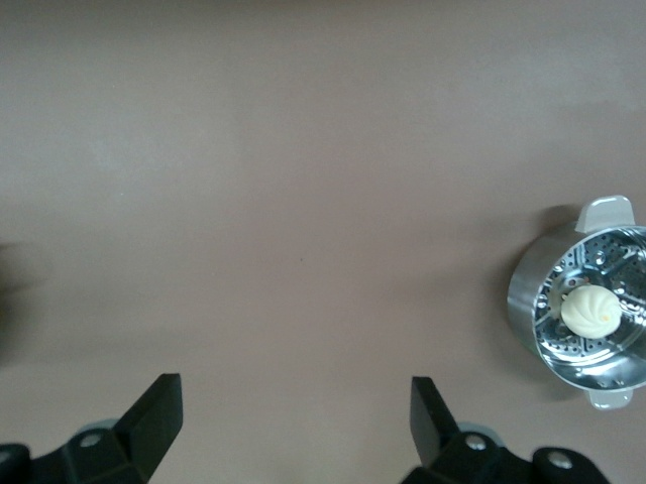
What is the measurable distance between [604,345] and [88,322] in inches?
32.00

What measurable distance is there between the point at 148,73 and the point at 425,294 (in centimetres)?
51.0

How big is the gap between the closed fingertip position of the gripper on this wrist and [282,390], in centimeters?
50.0

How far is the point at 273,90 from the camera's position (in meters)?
0.540

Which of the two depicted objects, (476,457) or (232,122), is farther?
(232,122)

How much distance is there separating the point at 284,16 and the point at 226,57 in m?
0.095

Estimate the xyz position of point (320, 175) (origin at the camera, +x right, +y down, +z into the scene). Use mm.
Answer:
(-7, -97, 563)

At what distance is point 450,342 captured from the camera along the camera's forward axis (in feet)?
2.027

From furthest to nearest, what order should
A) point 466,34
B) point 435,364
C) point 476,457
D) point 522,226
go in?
point 435,364 → point 522,226 → point 466,34 → point 476,457

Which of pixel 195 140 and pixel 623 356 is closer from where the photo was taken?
pixel 195 140

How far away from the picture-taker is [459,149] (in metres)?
0.561

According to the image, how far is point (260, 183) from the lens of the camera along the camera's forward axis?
1.848 ft

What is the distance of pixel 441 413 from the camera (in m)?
0.119

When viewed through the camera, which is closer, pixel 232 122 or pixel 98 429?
pixel 98 429

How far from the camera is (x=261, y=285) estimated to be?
0.593 metres

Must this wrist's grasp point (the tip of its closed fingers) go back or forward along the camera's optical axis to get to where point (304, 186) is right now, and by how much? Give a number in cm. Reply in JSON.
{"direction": "forward", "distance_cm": 40.2}

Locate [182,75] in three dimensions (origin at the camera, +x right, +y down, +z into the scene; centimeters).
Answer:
(-19.7, -23.2, 53.4)

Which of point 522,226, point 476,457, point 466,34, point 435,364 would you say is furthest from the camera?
point 435,364

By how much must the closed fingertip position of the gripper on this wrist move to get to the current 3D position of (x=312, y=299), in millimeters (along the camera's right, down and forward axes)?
(-9, 27, 435)

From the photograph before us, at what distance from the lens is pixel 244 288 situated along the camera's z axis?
1.946ft

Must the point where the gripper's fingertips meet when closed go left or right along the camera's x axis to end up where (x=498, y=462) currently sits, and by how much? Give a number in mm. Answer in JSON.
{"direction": "right", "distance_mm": 55}

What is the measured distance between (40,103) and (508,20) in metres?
0.654

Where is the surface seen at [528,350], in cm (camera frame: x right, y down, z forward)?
(30.9, 16.3, 59.1)

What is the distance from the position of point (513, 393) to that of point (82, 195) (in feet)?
2.421

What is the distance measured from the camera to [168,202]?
22.28 inches

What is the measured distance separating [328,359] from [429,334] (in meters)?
0.164

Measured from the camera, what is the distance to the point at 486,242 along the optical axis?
0.589m
